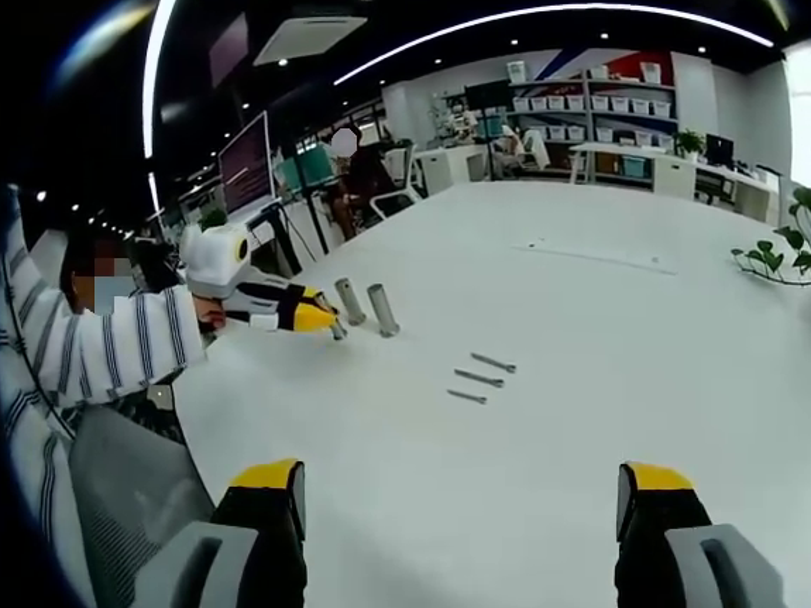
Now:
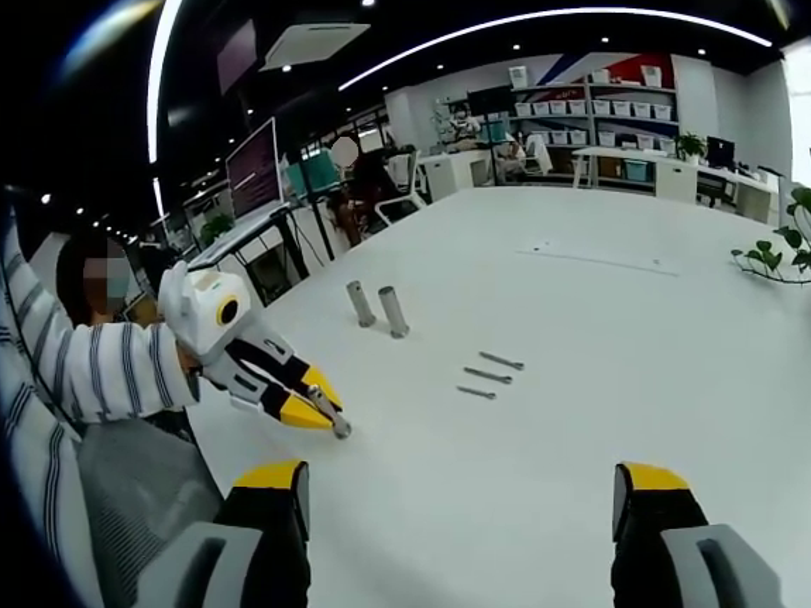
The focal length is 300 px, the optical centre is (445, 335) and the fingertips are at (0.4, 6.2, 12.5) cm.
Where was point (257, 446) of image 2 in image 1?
[248, 447]
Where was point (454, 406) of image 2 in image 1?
[445, 410]
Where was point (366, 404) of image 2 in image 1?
[357, 406]
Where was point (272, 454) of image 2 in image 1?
[264, 456]
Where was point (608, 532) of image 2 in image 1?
[612, 532]
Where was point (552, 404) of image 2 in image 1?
[546, 408]
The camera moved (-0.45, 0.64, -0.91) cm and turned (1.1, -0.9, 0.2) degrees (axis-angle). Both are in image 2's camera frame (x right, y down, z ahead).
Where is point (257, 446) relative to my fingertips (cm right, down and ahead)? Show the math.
In image 1: (248, 447)
Lens distortion: too large to triangulate
Depth ≈ 27.0 cm
Right of the camera ≈ -21.1 cm
Down from the camera ≈ 12.4 cm
Offset = (right, down, depth) - fingertips = (-21.1, 12.4, 27.0) - (0.4, 6.2, 12.5) = (-21.5, 6.2, 14.5) cm
Would the fingertips close on that exact spot? no
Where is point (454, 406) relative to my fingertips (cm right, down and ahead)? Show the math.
In image 1: (445, 410)
Lens distortion: small
With the camera's turn undone = (445, 410) rotated by (-1.1, 0.9, -0.2) degrees = (450, 416)
Shift in y = 416 - 406 = 10 px
Pixels from centre = 416 - 335 = 81 px
Depth = (focal length * move down - pixels from centre * move ahead) / shift = (300 * 0.64 - 81 * (-0.91)) / 10 = (192 - (-73.71)) / 10 = 265.71 / 10 = 26.6 cm
Right of the camera ≈ 0.8 cm
Down from the camera ≈ 6.5 cm
Offset = (right, down, depth) - fingertips = (0.8, 6.5, 26.6) - (0.4, 6.2, 12.5) = (0.4, 0.3, 14.1) cm
Would the fingertips close on that exact spot? no
